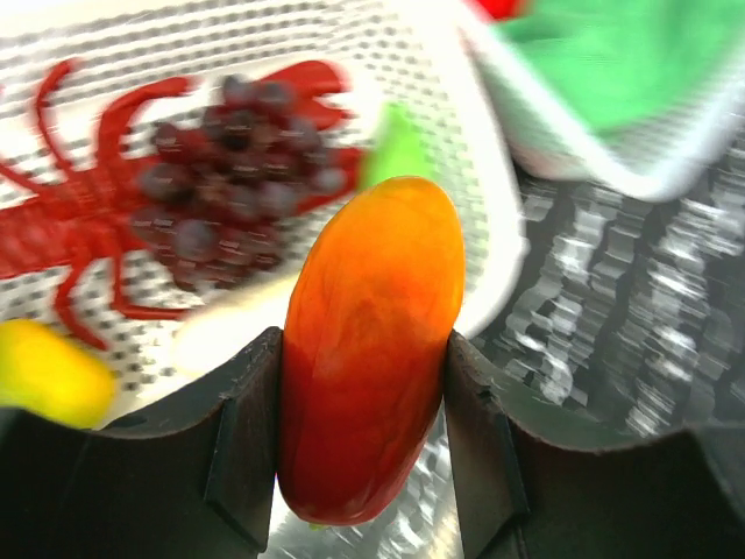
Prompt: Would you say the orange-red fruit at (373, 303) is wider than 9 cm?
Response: No

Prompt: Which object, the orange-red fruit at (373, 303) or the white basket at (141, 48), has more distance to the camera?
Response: Farther: the white basket

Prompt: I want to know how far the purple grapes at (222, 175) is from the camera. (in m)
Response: Depth: 0.237 m.

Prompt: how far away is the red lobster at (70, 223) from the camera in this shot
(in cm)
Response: 24.9 cm or so.

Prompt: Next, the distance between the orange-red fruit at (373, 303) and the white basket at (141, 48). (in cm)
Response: About 24.8 cm apart.

